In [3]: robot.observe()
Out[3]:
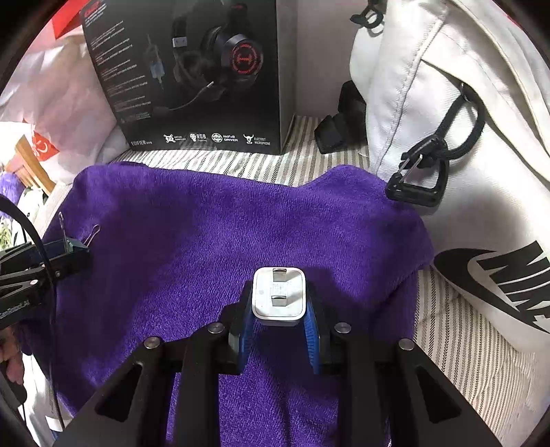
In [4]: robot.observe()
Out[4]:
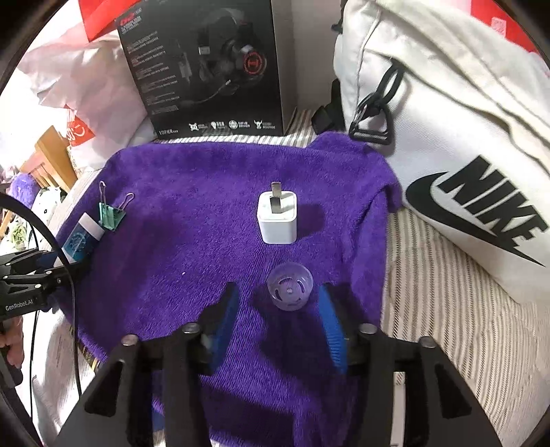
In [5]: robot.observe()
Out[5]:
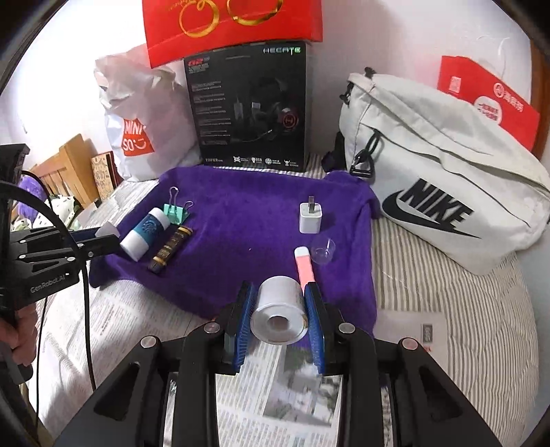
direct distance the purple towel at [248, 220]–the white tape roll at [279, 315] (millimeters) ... 201
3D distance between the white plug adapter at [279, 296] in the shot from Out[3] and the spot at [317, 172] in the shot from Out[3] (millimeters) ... 132
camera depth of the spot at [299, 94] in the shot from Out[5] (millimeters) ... 270
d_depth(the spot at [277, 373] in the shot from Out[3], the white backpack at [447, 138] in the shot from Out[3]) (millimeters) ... 39
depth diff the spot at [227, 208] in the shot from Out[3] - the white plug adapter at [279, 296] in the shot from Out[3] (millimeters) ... 43
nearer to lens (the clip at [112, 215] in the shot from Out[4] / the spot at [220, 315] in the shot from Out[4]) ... spot at [220, 315] in the shot from Out[4]
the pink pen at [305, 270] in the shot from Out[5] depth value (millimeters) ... 215
